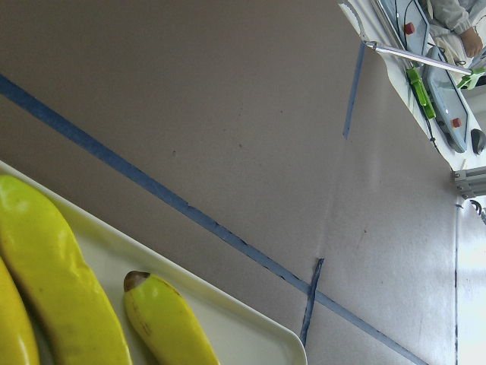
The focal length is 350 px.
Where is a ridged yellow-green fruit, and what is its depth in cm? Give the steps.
Position in the image: (159, 313)
Edges: (143, 338), (189, 308)
Apparent size = sqrt((189 - 143)^2 + (338 - 308)^2) = 55 px
Actual size: about 3.2 cm
Depth = focal length * actual size / apparent size = 350 * 3.2 / 55 = 20.4 cm
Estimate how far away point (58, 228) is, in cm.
18.0
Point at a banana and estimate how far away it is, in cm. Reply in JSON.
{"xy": [19, 350], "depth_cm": 15.6}
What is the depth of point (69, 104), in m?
0.219
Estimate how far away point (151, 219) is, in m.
0.244
